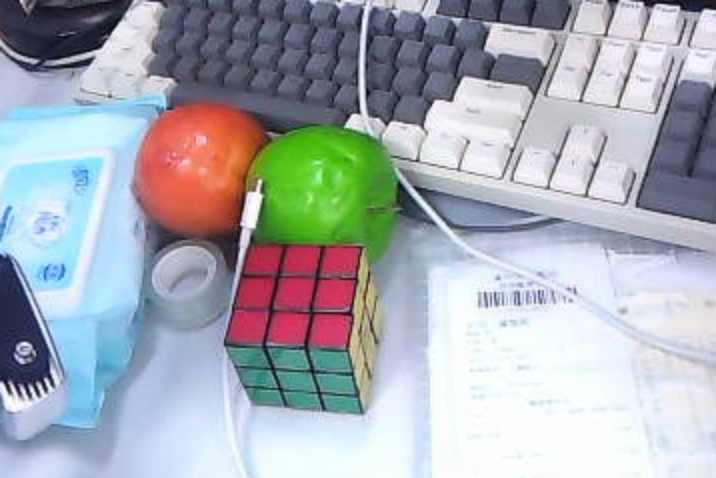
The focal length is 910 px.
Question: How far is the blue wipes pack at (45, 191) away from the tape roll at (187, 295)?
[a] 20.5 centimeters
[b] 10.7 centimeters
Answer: [b]

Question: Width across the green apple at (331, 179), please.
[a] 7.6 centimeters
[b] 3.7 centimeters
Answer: [a]

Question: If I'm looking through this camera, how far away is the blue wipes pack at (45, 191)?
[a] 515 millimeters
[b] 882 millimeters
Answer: [a]

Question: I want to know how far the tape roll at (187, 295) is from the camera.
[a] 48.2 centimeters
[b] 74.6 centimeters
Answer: [a]

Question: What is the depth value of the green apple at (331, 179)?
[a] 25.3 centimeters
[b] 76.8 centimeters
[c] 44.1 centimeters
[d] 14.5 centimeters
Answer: [c]

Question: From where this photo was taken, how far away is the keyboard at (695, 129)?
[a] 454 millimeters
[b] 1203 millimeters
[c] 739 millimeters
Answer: [a]

